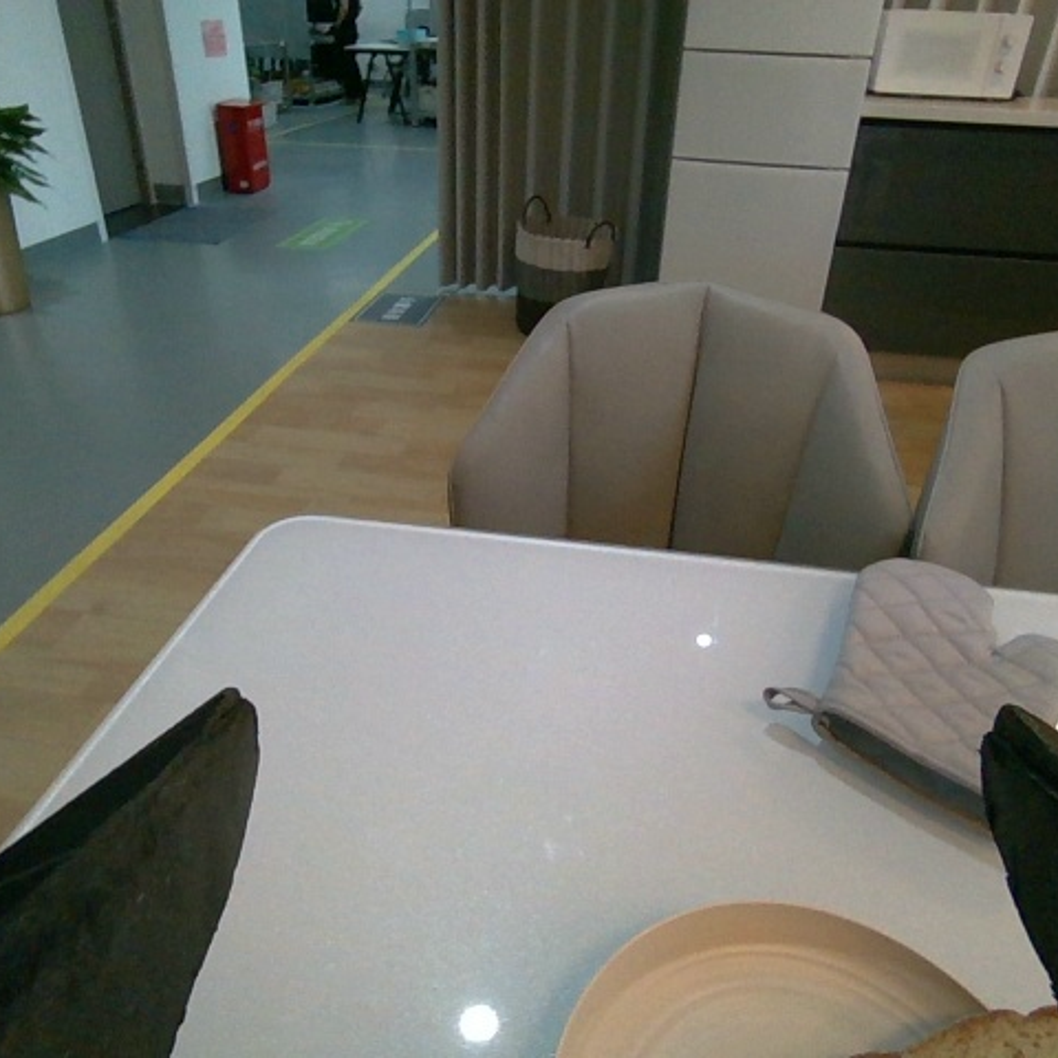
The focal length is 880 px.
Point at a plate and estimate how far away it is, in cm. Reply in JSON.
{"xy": [759, 981], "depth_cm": 43.3}
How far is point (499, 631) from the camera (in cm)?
69.8
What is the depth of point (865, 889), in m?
0.49
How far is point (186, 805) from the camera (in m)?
0.08
